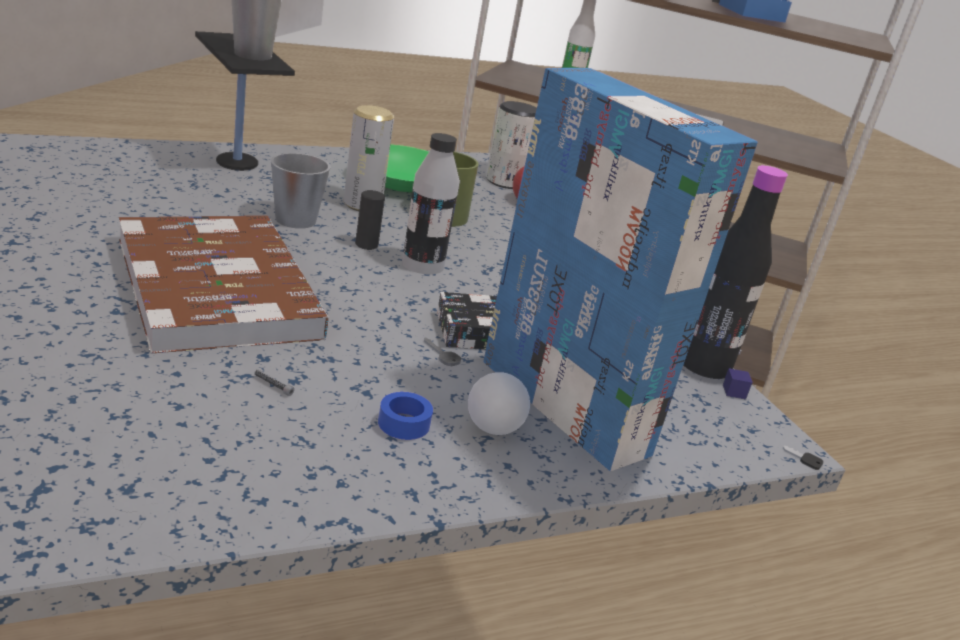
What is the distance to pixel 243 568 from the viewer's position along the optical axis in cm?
64.9

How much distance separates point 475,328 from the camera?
945mm

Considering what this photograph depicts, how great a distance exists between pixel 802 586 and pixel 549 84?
4.983 ft

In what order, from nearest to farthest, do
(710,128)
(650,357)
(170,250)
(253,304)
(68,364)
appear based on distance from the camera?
(710,128), (650,357), (68,364), (253,304), (170,250)

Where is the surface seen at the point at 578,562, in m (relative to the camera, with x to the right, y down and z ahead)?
(0.204, 0.503, 1.878)

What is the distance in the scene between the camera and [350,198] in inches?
48.01

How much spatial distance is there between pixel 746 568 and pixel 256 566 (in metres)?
1.54

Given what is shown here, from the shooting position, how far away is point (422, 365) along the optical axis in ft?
2.99

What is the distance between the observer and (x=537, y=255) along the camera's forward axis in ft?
2.76

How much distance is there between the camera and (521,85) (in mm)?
2089

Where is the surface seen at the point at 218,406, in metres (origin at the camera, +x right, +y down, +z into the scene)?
(-0.229, 0.076, 0.792)

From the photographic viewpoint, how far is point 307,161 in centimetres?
116.1

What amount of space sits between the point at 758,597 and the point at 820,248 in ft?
2.47

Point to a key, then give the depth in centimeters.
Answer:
[806, 458], 88.1 centimeters

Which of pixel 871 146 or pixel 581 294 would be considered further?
pixel 871 146

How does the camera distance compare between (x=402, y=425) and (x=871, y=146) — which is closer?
(x=402, y=425)

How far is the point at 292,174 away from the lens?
1.10 m

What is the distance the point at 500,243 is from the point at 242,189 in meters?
0.35
